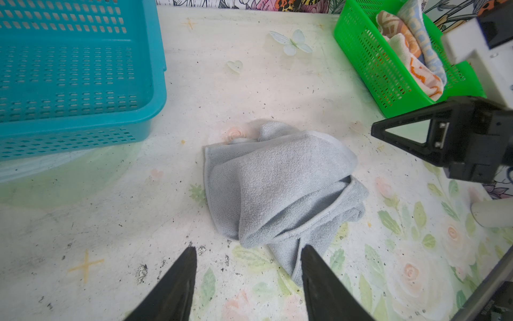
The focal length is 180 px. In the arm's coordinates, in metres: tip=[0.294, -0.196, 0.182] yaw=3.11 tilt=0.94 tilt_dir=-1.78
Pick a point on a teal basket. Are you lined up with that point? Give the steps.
Teal basket: pixel (82, 61)
Spot straight below the gripper: (217, 253)
Gap right in the image ~ -0.236 m
Gap up in the image ~ 0.260 m
Image right, in the arm's axes = (cos(yaw), sin(yaw)) = (cos(3.11), sin(3.11)) = (-1.000, 0.032)
Image up, in the arm's axes = (-sin(yaw), cos(yaw)) = (-0.032, -1.000)
Move = gap right * image right + gap up * image up = -0.236 * (-1.000, 0.032) + 0.260 * (-0.032, -1.000) = (0.228, -0.268) m
Goal = tip + move = (0.294, -0.196) + (0.228, -0.268) = (0.522, -0.464) m
Distance to move = sqrt(0.228**2 + (-0.268)**2) = 0.352 m
Lined up (within 0.02 m)? 0.352 >= 0.02, so no
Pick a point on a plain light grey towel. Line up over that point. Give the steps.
Plain light grey towel: pixel (284, 193)
Spot straight below the gripper: (217, 253)
Gap right in the image ~ 0.059 m
Gap up in the image ~ 0.056 m
Image right, in the arm's axes = (cos(yaw), sin(yaw)) = (cos(3.11), sin(3.11)) = (-1.000, 0.032)
Image up, in the arm's axes = (-sin(yaw), cos(yaw)) = (-0.032, -1.000)
Move = gap right * image right + gap up * image up = 0.059 * (-1.000, 0.032) + 0.056 * (-0.032, -1.000) = (-0.061, -0.054) m
Goal = tip + move = (0.294, -0.196) + (-0.061, -0.054) = (0.233, -0.250) m
Distance to move = sqrt((-0.061)**2 + (-0.054)**2) = 0.081 m
Already lined up (within 0.02 m)? 0.081 >= 0.02, so no
